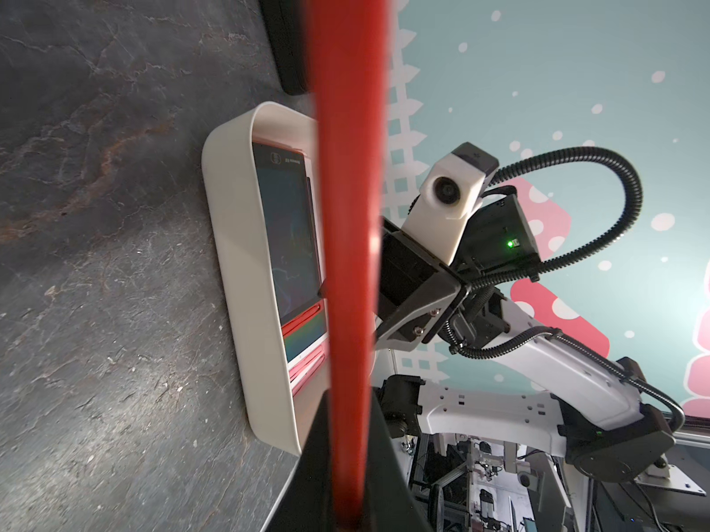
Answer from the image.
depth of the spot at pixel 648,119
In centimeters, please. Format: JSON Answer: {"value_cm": 51.9}
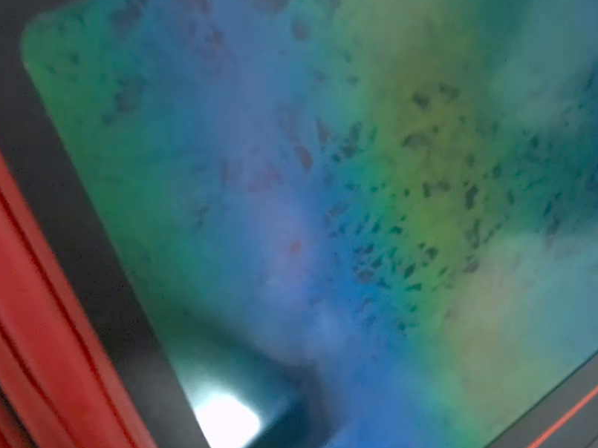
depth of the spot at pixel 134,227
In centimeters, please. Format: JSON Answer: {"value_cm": 8.3}
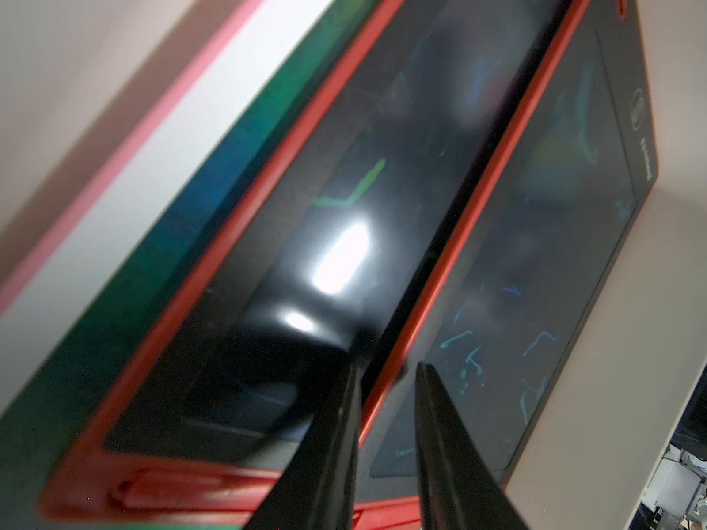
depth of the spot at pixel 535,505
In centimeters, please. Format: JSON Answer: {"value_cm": 18.9}
